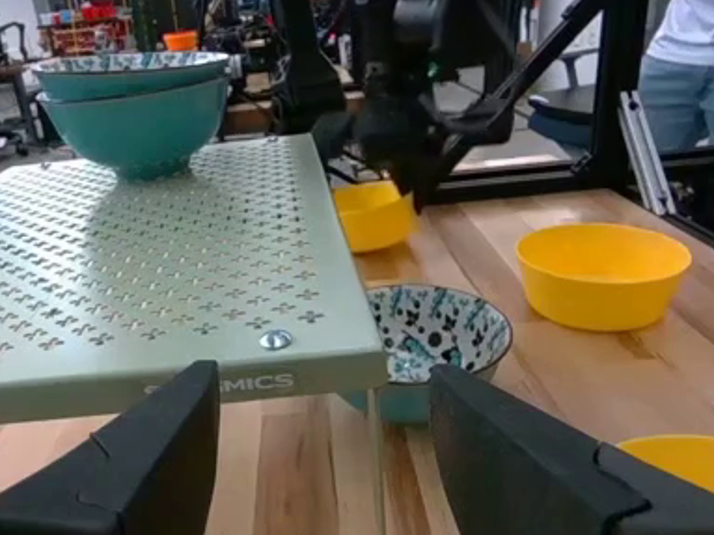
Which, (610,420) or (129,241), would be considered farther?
(610,420)

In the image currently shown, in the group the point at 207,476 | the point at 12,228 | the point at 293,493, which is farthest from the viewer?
the point at 293,493

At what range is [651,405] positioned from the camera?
0.38 metres

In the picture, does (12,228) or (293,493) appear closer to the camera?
(12,228)

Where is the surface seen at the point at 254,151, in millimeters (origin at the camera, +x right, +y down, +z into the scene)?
(-73, -81, 422)

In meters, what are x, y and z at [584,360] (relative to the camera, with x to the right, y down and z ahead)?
(0.154, 0.065, 0.434)

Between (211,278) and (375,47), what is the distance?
0.37m

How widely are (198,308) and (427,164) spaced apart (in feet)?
1.33

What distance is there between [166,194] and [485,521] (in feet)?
0.94

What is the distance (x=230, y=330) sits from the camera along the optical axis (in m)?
0.18

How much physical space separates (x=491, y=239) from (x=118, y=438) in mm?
617

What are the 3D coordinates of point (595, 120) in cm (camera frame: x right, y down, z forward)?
(29.5, -18.4, 80.5)

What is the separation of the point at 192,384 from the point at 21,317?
14.2 cm

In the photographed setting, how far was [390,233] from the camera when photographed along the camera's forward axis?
635 mm

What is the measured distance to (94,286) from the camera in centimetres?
22.1

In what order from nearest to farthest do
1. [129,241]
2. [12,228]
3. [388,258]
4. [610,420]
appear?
1. [129,241]
2. [12,228]
3. [610,420]
4. [388,258]

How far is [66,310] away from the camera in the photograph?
20.3 centimetres

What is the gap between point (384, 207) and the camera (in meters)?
0.62

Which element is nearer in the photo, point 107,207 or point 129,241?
point 129,241

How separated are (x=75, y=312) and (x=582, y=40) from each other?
74.6cm

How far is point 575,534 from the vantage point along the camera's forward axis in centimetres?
6.8

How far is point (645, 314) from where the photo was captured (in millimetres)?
459

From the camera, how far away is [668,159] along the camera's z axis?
0.84 m
